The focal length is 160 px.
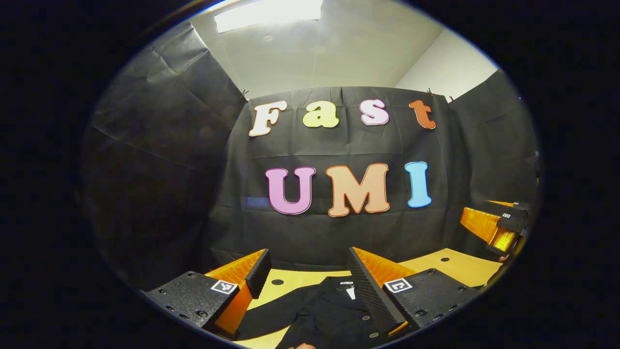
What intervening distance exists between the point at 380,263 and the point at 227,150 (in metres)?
1.05

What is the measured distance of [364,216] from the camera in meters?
0.72

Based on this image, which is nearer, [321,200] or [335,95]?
[321,200]

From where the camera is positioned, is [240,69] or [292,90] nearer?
[292,90]

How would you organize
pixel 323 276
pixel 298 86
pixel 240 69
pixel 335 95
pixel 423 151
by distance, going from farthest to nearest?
pixel 298 86
pixel 240 69
pixel 335 95
pixel 423 151
pixel 323 276

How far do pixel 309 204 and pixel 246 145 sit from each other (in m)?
0.61

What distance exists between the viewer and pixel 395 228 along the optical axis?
67.9 centimetres

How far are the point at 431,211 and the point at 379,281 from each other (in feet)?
2.73

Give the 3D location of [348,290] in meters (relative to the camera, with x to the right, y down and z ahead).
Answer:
(0.142, 0.481, 0.410)

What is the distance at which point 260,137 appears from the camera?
0.96 m

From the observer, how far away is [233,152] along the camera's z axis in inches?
36.79

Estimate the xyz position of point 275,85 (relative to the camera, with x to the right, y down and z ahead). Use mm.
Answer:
(-524, -1588, 1927)

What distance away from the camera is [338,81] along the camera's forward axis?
1751mm

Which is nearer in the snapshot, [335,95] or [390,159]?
[390,159]

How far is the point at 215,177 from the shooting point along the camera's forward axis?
828 millimetres

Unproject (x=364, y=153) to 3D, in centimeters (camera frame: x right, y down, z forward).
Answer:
(29.2, -13.7, 77.9)

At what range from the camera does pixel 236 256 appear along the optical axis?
740 millimetres

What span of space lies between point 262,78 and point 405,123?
6.689 ft

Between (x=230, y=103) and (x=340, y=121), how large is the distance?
2.471 feet

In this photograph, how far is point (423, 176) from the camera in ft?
2.22

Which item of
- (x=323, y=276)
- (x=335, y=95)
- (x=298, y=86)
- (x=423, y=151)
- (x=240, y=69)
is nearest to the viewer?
(x=323, y=276)

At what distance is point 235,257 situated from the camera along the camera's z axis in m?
0.74

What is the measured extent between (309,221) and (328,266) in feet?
1.03
